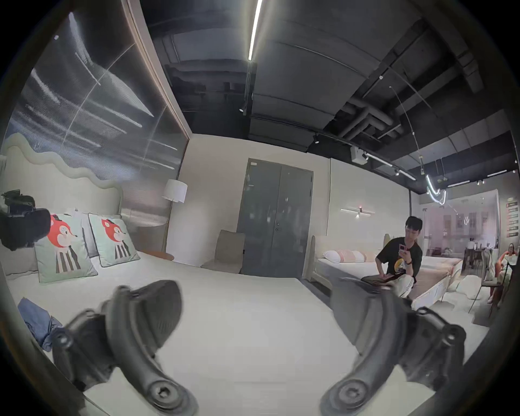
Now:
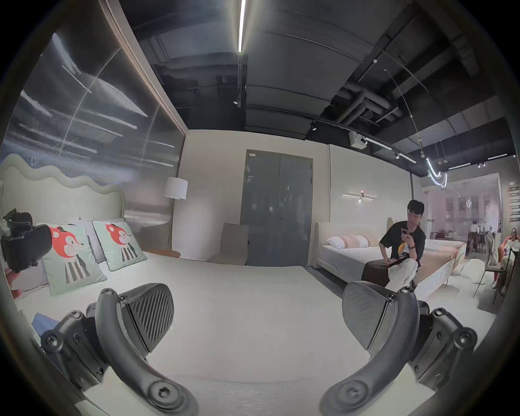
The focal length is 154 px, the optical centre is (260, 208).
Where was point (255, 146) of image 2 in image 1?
[257, 156]
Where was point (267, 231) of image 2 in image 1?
[263, 241]
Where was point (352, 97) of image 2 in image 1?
[356, 112]
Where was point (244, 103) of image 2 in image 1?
[250, 111]
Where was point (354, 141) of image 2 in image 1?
[355, 156]
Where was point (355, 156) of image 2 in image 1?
[355, 171]
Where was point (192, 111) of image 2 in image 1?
[198, 116]
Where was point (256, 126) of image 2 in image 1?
[260, 136]
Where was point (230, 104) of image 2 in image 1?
[236, 112]
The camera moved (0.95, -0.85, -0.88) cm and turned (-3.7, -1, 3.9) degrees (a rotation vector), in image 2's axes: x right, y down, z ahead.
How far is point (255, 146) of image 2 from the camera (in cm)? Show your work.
Match in image 1: (257, 156)
Lens distortion: small
With the camera's turn undone = (257, 156) rotated by (3.7, 1, -3.9) degrees = (256, 145)
Parallax in x = 256 - 255 = 1 px, too small to triangulate
Estimated depth ~ 303.2 cm
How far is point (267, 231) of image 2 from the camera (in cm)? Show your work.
Match in image 1: (263, 241)
Lens distortion: small
With the camera's turn undone = (263, 241) rotated by (3.7, 1, -3.9) degrees = (268, 230)
Parallax in x = 268 - 267 = 1 px, too small to triangulate
Estimated depth ~ 296.7 cm
